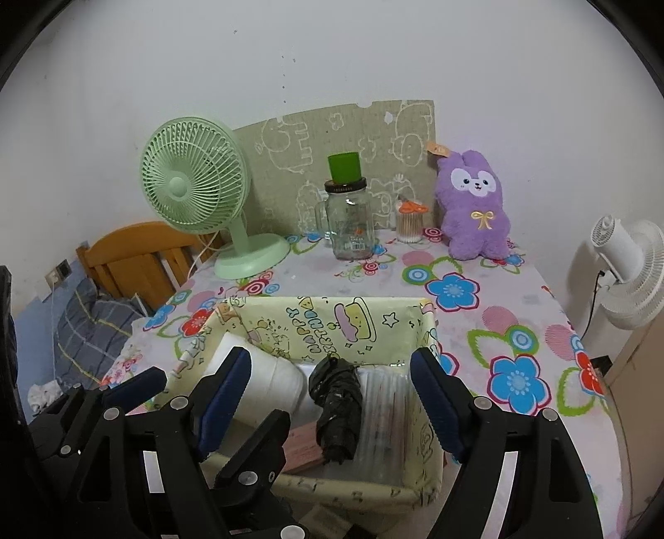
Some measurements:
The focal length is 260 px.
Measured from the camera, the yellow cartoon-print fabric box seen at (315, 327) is 22.8 cm away.
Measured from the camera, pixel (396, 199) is 51.7 cm away.
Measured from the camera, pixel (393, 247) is 47.5 cm away.
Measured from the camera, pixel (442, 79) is 34.3 cm away.
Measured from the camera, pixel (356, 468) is 16.6 cm away.
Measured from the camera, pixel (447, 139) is 41.7 cm away.
